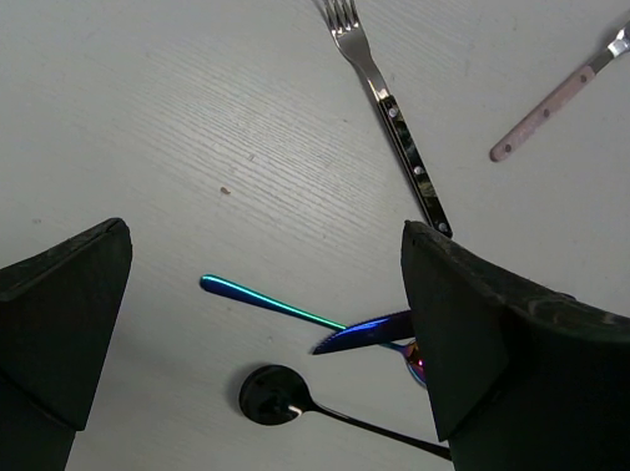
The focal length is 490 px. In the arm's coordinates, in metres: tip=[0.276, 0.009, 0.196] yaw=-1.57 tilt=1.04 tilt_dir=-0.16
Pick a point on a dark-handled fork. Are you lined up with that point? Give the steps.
Dark-handled fork: pixel (384, 104)
Going straight down, the gripper lands at: (203, 238)
Gap right in the image ≈ 0.127 m
Gap up in the image ≈ 0.097 m
Image right, in the arm's axes = (cos(yaw), sin(yaw)) = (cos(-1.57), sin(-1.57)) = (0.001, -1.000)
Image up, in the arm's axes = (-sin(yaw), cos(yaw)) = (1.000, 0.001)
Move = gap right × image right + gap up × image up = 0.127 × (0.001, -1.000) + 0.097 × (1.000, 0.001) = (0.097, -0.127) m
Target = tip + move = (0.276, 0.009) + (0.097, -0.127) = (0.373, -0.118) m
Distance to move = √(0.097² + (-0.127)²) = 0.160 m
Lined up (within 0.02 m)? 0.160 ≥ 0.02, so no
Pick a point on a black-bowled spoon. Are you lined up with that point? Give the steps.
Black-bowled spoon: pixel (272, 394)
Going straight down, the gripper lands at: (203, 238)
Gap right in the image ≈ 0.045 m
Gap up in the image ≈ -0.101 m
Image right, in the arm's axes = (cos(yaw), sin(yaw)) = (cos(-1.57), sin(-1.57)) = (0.001, -1.000)
Image up, in the arm's axes = (-sin(yaw), cos(yaw)) = (1.000, 0.001)
Move = gap right × image right + gap up × image up = 0.045 × (0.001, -1.000) + (-0.101) × (1.000, 0.001) = (-0.101, -0.045) m
Target = tip + move = (0.276, 0.009) + (-0.101, -0.045) = (0.175, -0.036) m
Distance to move = √((-0.101)² + (-0.045)²) = 0.111 m
Lined up (within 0.02 m)? 0.111 ≥ 0.02, so no
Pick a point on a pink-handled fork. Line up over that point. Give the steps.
Pink-handled fork: pixel (565, 97)
Going straight down, the gripper lands at: (203, 238)
Gap right in the image ≈ 0.288 m
Gap up in the image ≈ 0.114 m
Image right, in the arm's axes = (cos(yaw), sin(yaw)) = (cos(-1.57), sin(-1.57)) = (0.001, -1.000)
Image up, in the arm's axes = (-sin(yaw), cos(yaw)) = (1.000, 0.001)
Move = gap right × image right + gap up × image up = 0.288 × (0.001, -1.000) + 0.114 × (1.000, 0.001) = (0.114, -0.288) m
Target = tip + move = (0.276, 0.009) + (0.114, -0.288) = (0.390, -0.279) m
Distance to move = √(0.114² + (-0.288)²) = 0.310 m
Lined up to begin with (within 0.02 m)? 0.310 ≥ 0.02, so no
